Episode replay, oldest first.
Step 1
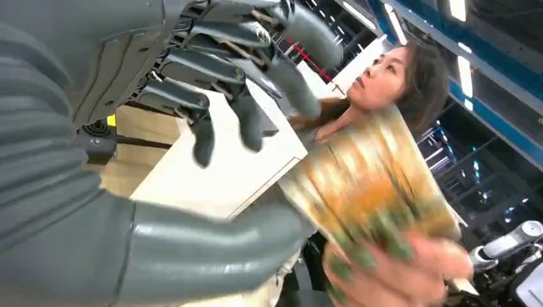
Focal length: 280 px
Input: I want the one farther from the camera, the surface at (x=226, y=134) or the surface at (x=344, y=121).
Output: the surface at (x=344, y=121)
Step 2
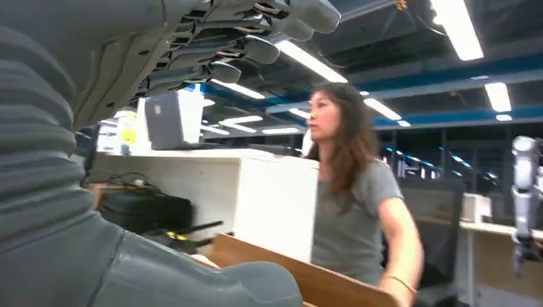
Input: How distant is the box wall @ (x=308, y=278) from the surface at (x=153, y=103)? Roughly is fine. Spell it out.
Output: seventy-five centimetres
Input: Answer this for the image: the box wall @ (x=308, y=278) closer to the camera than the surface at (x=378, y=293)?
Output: no
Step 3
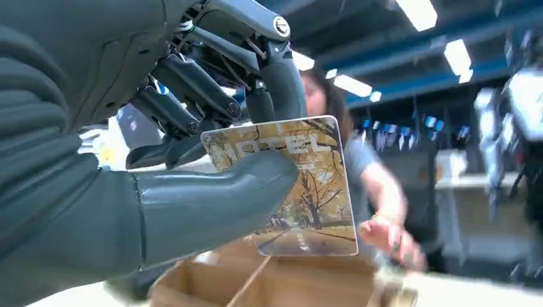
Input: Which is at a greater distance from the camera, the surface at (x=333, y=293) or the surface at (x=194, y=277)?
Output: the surface at (x=194, y=277)
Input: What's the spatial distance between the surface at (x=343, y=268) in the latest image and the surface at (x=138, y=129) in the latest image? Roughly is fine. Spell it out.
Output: sixty-eight centimetres
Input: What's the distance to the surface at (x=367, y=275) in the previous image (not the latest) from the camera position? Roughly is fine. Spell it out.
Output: eighty-one centimetres
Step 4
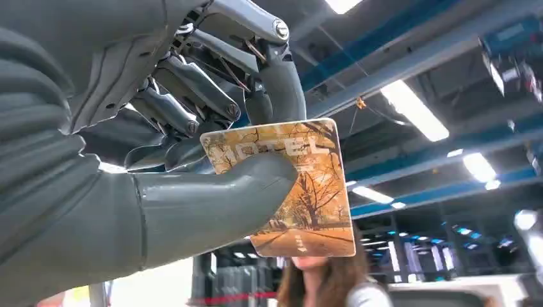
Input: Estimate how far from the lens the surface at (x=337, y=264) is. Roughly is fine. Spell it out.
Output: sixty-eight centimetres
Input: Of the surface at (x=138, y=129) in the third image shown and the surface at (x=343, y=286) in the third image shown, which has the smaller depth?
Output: the surface at (x=343, y=286) in the third image shown
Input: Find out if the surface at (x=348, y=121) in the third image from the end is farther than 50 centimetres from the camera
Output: yes
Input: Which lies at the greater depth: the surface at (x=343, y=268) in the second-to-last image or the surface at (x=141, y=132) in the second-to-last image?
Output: the surface at (x=141, y=132) in the second-to-last image
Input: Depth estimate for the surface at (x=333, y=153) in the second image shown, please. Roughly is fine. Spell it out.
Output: eighty-seven centimetres
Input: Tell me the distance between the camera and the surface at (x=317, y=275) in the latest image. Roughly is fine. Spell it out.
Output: sixty-nine centimetres
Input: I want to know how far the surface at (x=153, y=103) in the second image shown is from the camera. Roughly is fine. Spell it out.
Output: eighty centimetres
